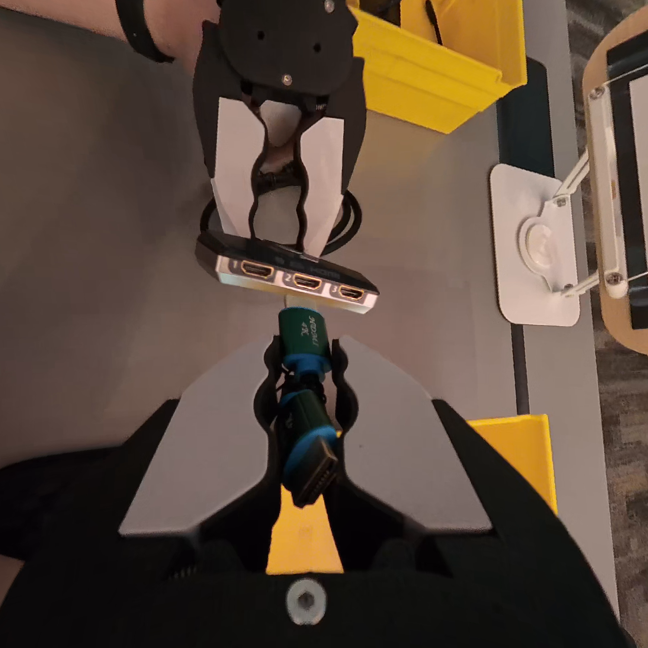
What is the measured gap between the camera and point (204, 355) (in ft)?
1.045

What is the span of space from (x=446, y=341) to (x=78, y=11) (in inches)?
17.30

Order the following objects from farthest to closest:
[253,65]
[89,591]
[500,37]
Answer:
1. [500,37]
2. [253,65]
3. [89,591]

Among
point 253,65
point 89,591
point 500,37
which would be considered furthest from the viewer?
point 500,37

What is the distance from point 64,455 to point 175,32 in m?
0.312

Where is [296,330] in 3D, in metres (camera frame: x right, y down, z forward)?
(-0.011, 0.004, 0.133)

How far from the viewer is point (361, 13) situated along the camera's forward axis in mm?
325

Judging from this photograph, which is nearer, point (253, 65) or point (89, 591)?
point (89, 591)

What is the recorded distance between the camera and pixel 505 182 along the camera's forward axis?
52.2cm

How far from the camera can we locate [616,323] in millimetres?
360

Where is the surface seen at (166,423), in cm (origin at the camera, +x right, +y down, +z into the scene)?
(-4.0, 2.5, 8.4)

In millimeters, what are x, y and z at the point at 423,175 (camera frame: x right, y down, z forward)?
(123, -181, 467)

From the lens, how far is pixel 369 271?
1.343 feet

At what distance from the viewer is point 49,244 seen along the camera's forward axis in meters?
0.286

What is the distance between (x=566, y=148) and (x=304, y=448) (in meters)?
0.709

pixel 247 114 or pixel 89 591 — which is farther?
pixel 247 114

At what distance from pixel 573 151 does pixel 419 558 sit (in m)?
0.735

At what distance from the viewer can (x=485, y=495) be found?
0.068 meters

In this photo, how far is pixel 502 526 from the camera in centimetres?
6.2

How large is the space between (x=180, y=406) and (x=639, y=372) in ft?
8.070

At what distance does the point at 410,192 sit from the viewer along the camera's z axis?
454mm

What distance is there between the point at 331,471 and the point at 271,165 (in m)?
0.239
